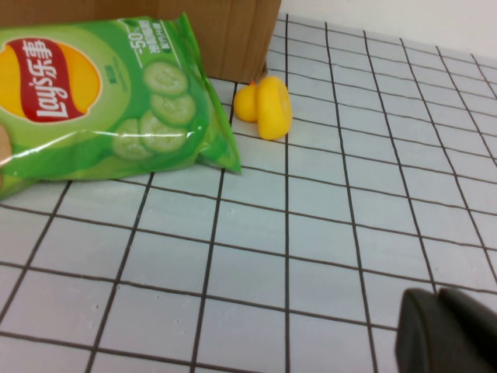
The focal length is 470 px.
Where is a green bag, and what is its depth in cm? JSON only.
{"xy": [102, 100], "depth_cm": 28.8}
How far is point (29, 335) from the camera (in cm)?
23.0
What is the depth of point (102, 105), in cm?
28.7
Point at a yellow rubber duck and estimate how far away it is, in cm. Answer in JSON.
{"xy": [265, 105], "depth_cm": 36.6}
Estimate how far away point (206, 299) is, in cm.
26.4
